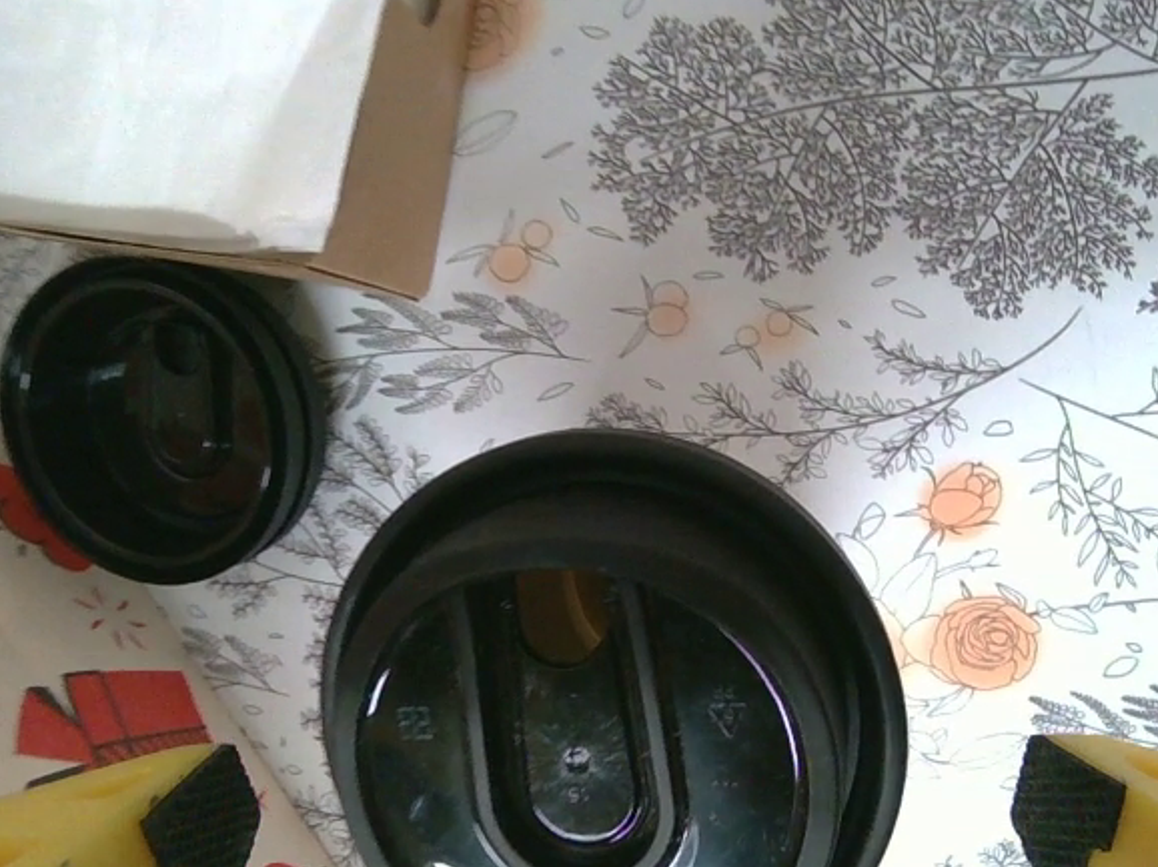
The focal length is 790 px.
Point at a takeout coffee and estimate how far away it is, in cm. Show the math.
Position in the image: (606, 689)
Edge pixels: (321, 694), (902, 694)
Size in the image = 902 - 321 = 581 px
True size ~ 8.9 cm
Distance from the camera = focal length * true size / size in the image = 790 * 8.9 / 581 = 12.1 cm
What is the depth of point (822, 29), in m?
0.200
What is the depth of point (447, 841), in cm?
12.0
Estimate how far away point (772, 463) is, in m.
0.214
